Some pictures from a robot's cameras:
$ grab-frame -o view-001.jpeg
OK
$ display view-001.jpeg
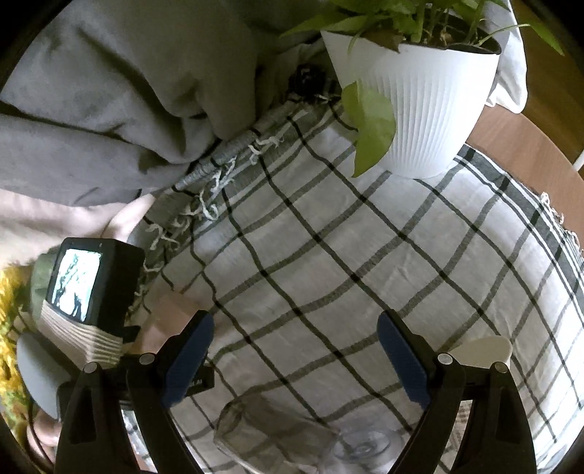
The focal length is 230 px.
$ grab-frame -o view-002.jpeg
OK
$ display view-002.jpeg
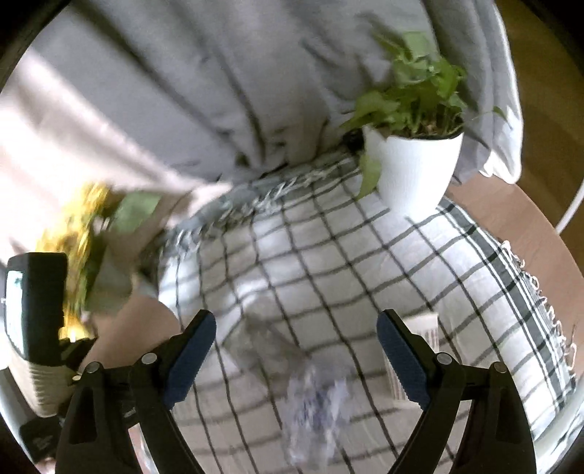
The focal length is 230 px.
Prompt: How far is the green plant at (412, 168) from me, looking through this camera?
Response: 23.1 centimeters.

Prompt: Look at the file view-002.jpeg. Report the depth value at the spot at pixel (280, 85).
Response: 24.1 centimeters.

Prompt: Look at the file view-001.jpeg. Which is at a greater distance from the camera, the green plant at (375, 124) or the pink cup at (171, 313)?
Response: The pink cup.

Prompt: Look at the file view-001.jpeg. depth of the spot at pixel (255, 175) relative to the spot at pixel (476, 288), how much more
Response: 11.1 centimeters.

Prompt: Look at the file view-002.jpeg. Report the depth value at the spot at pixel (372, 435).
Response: 18.4 centimeters.

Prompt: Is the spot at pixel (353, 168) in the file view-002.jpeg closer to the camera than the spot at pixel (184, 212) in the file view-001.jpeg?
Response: Nope.

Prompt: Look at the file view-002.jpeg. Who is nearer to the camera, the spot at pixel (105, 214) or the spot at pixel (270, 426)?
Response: The spot at pixel (270, 426).

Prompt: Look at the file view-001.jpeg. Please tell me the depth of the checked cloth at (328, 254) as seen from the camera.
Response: 21.0 centimeters.

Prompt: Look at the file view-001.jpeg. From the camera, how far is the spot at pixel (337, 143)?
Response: 24.2 centimeters.

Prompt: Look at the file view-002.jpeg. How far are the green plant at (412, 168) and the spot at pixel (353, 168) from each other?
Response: 18.3 centimeters.

